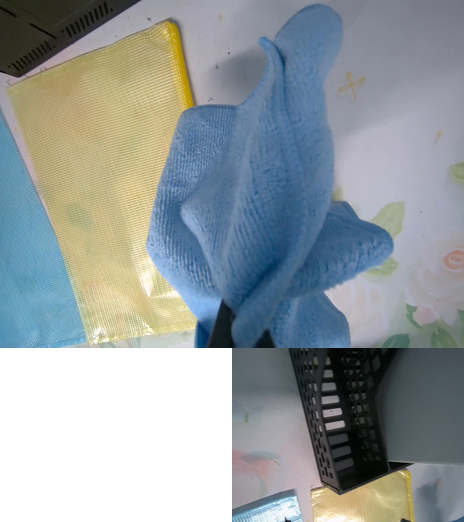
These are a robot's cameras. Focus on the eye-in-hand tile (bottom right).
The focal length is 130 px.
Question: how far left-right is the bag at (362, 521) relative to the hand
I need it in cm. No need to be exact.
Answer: 3 to the right

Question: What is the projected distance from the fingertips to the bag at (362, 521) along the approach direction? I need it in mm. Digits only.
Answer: 113

